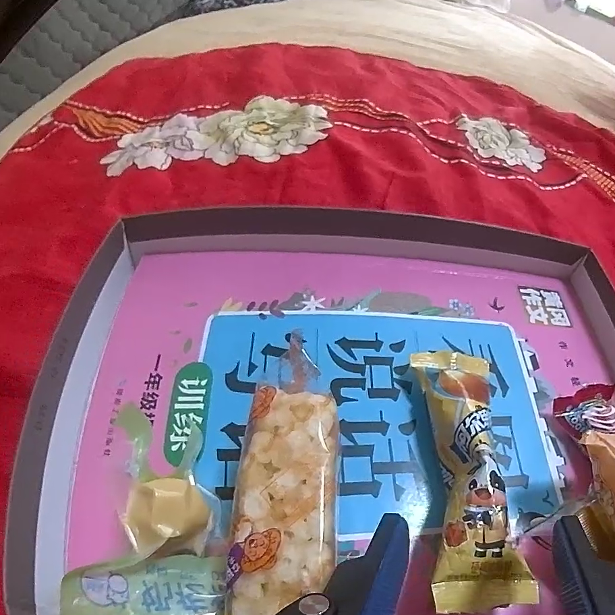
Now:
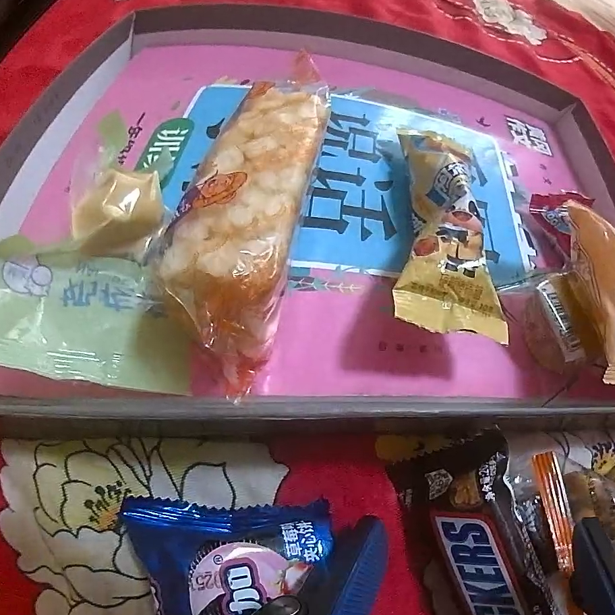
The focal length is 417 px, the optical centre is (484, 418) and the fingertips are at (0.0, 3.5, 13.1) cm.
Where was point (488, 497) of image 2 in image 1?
out of view
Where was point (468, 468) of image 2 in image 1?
out of view
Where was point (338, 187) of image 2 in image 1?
[365, 441]
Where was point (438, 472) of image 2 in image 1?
out of view
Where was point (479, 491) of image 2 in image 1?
out of view
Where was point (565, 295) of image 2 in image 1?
[591, 523]
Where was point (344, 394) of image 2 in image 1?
out of view
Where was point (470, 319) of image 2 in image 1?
[503, 592]
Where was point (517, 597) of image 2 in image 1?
out of view
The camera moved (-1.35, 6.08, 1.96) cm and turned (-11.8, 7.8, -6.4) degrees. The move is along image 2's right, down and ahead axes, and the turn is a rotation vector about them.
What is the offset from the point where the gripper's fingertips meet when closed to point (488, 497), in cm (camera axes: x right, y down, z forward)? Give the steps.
In image 1: out of view, so can't triangulate
Depth by eye ≈ 11.8 cm
Right of the camera = (x - centre x) · depth / focal length = (488 - 484) · 11.8 / 417 = 0.1 cm
Down from the camera = (y - centre y) · depth / focal length = (497 - 418) · 11.8 / 417 = 2.2 cm
From the fingertips = (right, down, depth) - fingertips = (0.1, 2.2, 11.8) - (0.0, 3.5, 13.1) = (0.1, -1.3, -1.3) cm
Between the fingers? maybe
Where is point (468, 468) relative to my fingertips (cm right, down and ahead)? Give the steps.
In image 1: out of view, so can't triangulate
Depth by eye ≈ 12.2 cm
Right of the camera = (x - centre x) · depth / focal length = (468 - 484) · 12.2 / 417 = -0.5 cm
Down from the camera = (y - centre y) · depth / focal length = (468 - 418) · 12.2 / 417 = 1.5 cm
From the fingertips = (right, down, depth) - fingertips = (-0.5, 1.5, 12.2) - (0.0, 3.5, 13.1) = (-0.5, -2.0, -0.9) cm
Between the fingers? no
